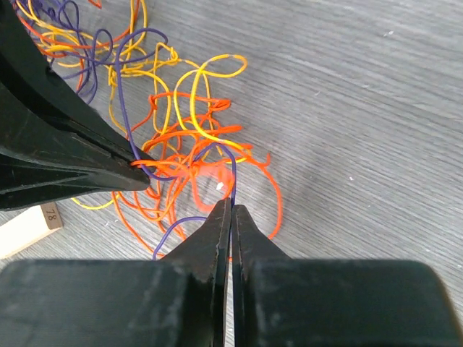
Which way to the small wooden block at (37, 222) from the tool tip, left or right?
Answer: Left, I think.
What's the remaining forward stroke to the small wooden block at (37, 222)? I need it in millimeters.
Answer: 47 mm ahead.
